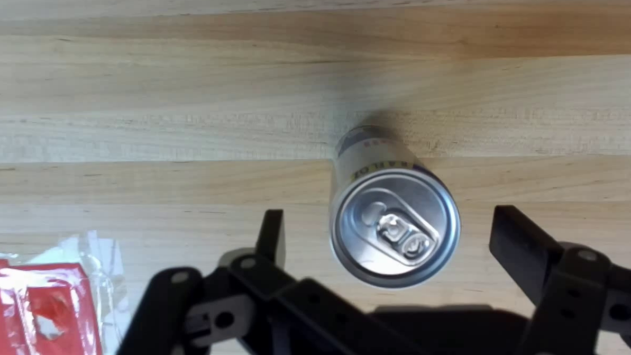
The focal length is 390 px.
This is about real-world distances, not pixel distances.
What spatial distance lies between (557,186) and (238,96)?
0.793ft

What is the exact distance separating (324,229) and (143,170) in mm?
148

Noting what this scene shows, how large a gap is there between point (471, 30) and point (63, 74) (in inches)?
11.49

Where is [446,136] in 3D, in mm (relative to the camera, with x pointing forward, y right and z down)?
(280, 94, -29)

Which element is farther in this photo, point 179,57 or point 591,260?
point 179,57

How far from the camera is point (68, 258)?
0.322 m

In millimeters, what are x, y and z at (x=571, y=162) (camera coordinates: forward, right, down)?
(279, 184, -11)

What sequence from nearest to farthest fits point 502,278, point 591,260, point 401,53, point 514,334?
point 514,334 < point 591,260 < point 401,53 < point 502,278

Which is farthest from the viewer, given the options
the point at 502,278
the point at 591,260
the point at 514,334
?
the point at 502,278

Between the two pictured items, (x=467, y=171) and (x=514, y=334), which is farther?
(x=467, y=171)

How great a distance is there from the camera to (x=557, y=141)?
276 millimetres

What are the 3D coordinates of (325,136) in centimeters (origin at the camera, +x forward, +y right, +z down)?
(28.6, 0.7, -3.0)

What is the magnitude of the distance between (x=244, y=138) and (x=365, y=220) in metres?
0.158

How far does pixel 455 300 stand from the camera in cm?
31.0

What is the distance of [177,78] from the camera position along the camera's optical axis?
28.2cm

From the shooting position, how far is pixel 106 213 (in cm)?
31.1

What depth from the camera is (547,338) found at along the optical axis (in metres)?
0.077

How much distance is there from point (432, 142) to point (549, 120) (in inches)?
3.19

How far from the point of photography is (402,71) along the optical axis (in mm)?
272

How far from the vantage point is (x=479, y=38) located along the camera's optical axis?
10.38 inches

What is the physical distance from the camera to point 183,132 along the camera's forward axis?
0.956 feet

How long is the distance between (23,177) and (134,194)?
0.090 meters

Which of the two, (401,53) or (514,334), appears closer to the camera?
(514,334)
